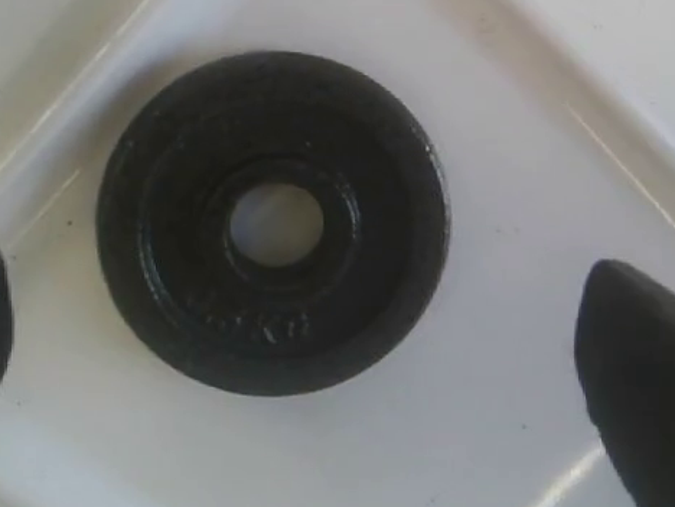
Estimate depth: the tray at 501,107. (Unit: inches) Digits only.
7.3
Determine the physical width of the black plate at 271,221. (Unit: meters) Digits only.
0.084
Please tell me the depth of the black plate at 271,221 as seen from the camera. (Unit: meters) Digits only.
0.179
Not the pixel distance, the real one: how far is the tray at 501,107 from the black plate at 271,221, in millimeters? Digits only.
67
